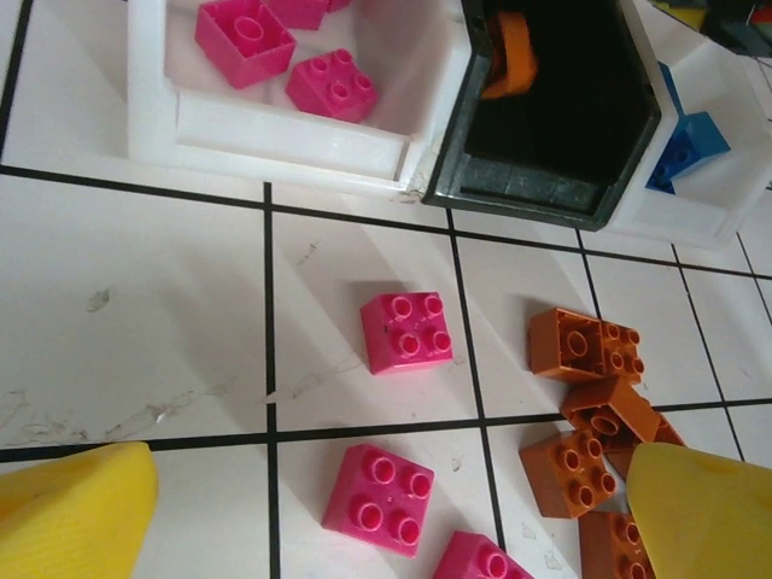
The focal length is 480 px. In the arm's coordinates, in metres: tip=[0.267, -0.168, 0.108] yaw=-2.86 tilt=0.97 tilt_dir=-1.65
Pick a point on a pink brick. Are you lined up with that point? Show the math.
Pink brick: at (473, 555)
Where the gripper would land if lowered straight down: (264, 482)
Offset right in the picture ≈ 0.078 m
Offset up in the picture ≈ -0.025 m
Picture right, in the arm's axes = (cos(yaw), sin(yaw)) = (cos(-2.86), sin(-2.86)) = (-0.961, -0.278)
Picture up, in the arm's axes = (-sin(yaw), cos(yaw)) = (0.278, -0.961)
Move = offset right × picture right + offset up × picture up = 0.078 × (-0.961, -0.278) + (-0.025) × (0.278, -0.961) = (-0.082, 0.002) m
Goal = tip + move = (0.267, -0.168) + (-0.082, 0.002) = (0.185, -0.166) m
Length of the move = √((-0.082)² + 0.002²) = 0.082 m
Lined up (within 0.02 m)? 0.082 ≥ 0.02, so no
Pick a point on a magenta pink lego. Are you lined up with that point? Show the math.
Magenta pink lego: at (245, 41)
Where the gripper would land if lowered straight down: (264, 482)
Offset right in the picture ≈ -0.035 m
Offset up in the picture ≈ 0.182 m
Picture right, in the arm's axes = (cos(yaw), sin(yaw)) = (cos(-2.86), sin(-2.86)) = (-0.961, -0.278)
Picture up, in the arm's axes = (-sin(yaw), cos(yaw)) = (0.278, -0.961)
Move = offset right × picture right + offset up × picture up = -0.035 × (-0.961, -0.278) + 0.182 × (0.278, -0.961) = (0.084, -0.165) m
Goal = tip + move = (0.267, -0.168) + (0.084, -0.165) = (0.351, -0.333) m
Length of the move = √(0.084² + (-0.165)²) = 0.185 m
Lined up (within 0.02 m)? 0.185 ≥ 0.02, so no
